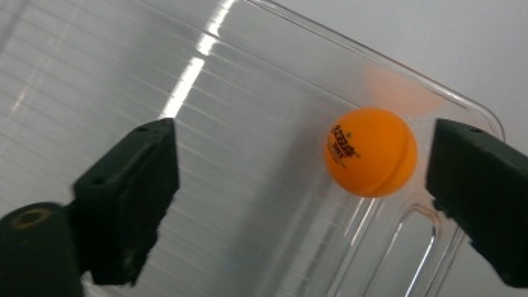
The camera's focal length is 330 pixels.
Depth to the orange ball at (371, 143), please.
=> 0.134 metres
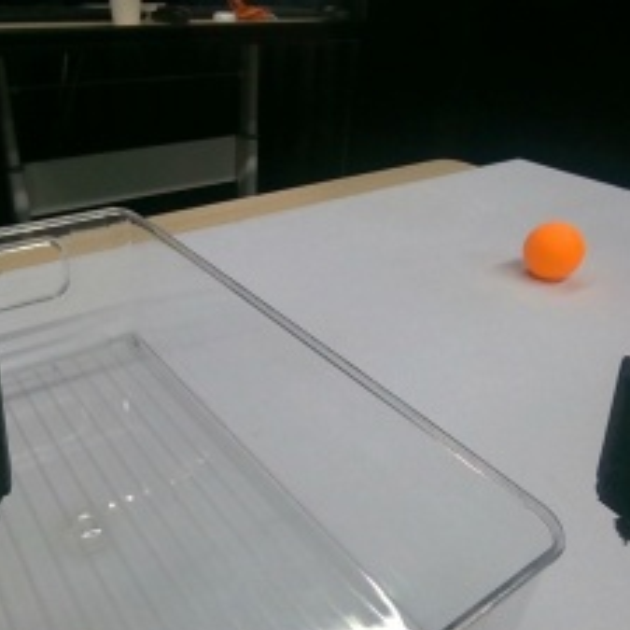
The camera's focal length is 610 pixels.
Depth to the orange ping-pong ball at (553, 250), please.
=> 0.428 metres
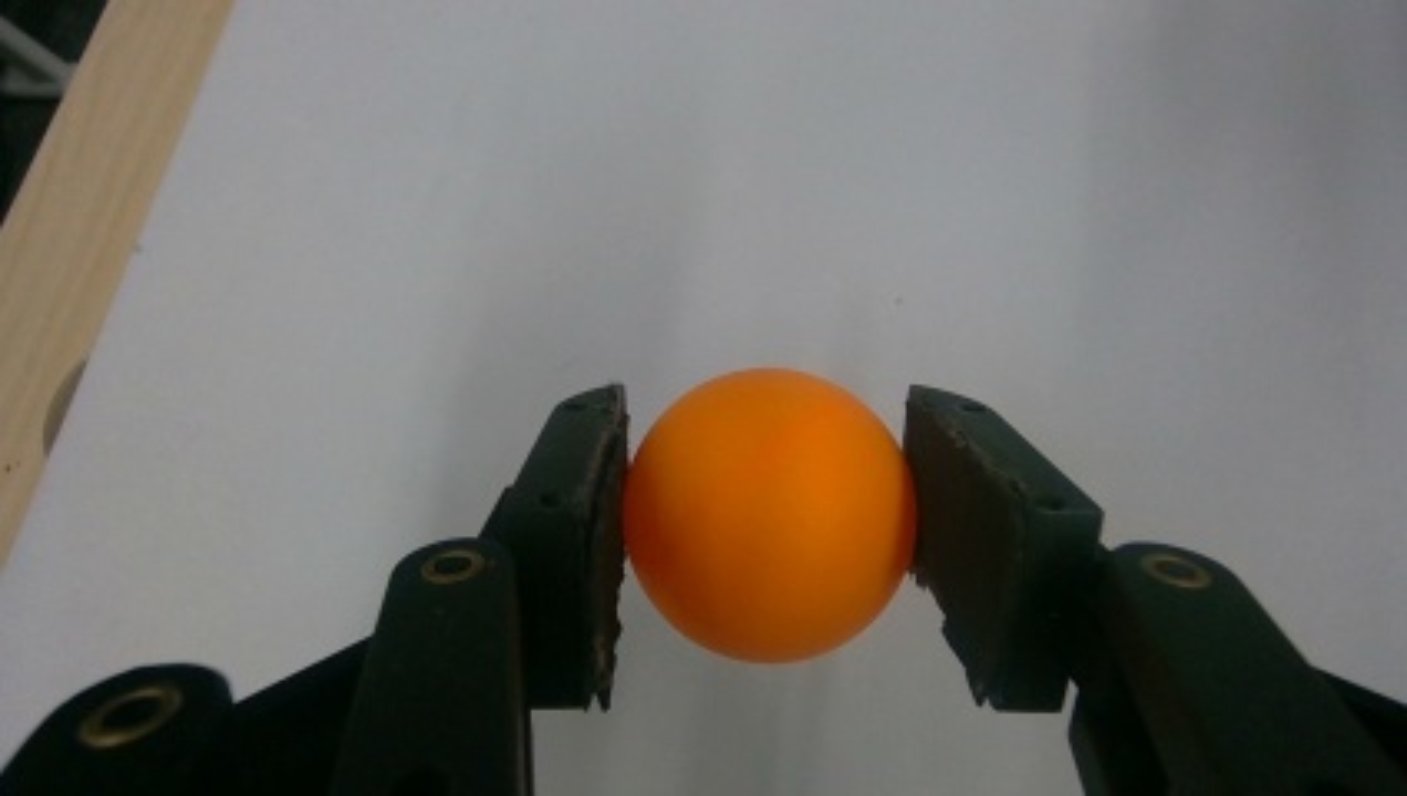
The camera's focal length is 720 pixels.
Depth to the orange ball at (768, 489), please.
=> 0.078 metres
